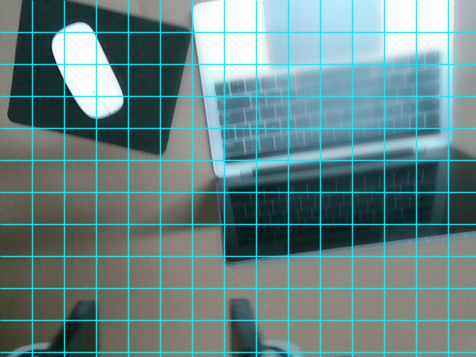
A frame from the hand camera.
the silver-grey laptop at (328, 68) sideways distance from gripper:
right: 17.7 centimeters
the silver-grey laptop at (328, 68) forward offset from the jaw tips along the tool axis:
33.7 centimeters
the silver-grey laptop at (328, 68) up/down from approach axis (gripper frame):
up: 15.3 centimeters
